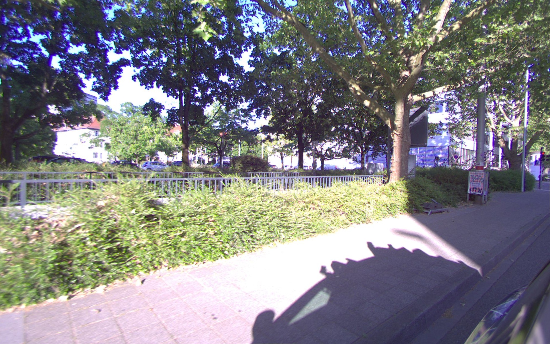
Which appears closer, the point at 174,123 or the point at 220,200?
the point at 220,200

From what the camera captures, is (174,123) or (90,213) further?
(174,123)

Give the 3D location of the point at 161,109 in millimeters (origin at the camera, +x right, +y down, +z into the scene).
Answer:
(-7219, -3706, 18678)

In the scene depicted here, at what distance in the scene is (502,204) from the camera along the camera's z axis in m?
10.8

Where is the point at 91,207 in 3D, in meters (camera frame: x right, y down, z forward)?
(-2.38, 0.49, 3.76)

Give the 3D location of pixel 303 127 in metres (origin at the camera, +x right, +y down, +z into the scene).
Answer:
(2.42, -2.90, 21.13)

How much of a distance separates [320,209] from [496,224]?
14.9 feet

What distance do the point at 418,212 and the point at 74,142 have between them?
86658 mm

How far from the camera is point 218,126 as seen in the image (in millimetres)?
26271

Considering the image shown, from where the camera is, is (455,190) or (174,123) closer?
(455,190)

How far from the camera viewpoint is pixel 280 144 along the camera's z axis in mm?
45032

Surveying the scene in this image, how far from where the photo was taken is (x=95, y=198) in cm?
382

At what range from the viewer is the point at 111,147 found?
64659mm

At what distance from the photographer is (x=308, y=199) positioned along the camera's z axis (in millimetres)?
5962

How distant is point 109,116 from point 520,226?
74448mm

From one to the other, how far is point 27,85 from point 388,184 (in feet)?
56.3

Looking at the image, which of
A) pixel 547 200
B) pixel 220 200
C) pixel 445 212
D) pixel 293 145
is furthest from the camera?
pixel 293 145

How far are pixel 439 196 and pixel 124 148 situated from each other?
54724 millimetres

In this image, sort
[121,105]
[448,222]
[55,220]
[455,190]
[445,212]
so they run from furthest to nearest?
[121,105], [455,190], [445,212], [448,222], [55,220]

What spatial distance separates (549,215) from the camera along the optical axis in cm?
889

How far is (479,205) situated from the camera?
10267mm

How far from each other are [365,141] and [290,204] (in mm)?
22275

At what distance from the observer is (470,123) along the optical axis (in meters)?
26.0
